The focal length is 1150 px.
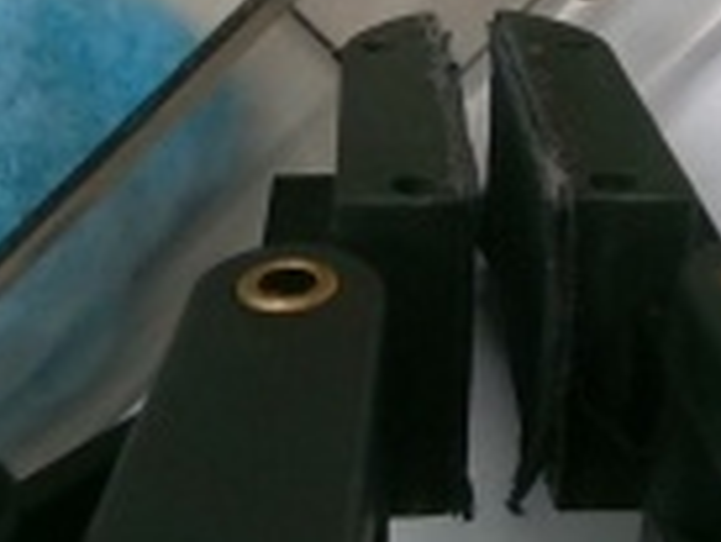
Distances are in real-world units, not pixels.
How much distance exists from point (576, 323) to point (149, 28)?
54mm

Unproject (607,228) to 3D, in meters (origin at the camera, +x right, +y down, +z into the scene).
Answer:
(0.017, -0.003, 0.077)

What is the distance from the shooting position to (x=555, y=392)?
0.083 meters

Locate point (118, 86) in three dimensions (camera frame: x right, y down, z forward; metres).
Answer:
(-0.023, -0.017, 0.107)

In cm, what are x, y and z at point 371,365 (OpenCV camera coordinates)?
(0.1, 0.5, 6.8)

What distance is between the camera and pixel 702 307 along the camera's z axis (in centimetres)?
7.1

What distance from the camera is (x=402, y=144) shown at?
0.278 feet

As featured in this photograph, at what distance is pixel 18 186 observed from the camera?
4.01 inches

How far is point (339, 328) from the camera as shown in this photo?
0.231 feet

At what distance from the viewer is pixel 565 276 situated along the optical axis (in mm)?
79

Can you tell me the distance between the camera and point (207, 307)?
7.2 centimetres

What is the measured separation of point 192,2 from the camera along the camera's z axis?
0.134m

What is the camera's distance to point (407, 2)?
0.115 meters
